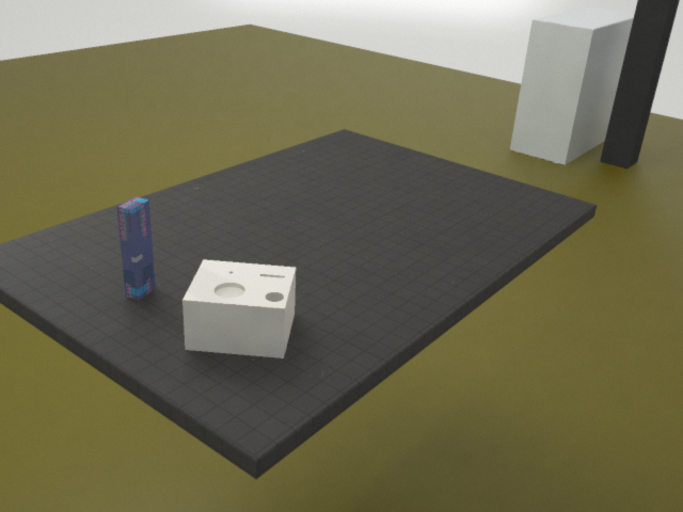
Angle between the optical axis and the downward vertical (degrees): 62
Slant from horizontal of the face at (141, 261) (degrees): 90
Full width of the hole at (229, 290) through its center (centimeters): 4
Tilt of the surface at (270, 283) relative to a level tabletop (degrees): 2
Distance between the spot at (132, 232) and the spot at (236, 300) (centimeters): 20
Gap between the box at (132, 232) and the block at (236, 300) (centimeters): 10
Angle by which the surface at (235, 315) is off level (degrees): 90
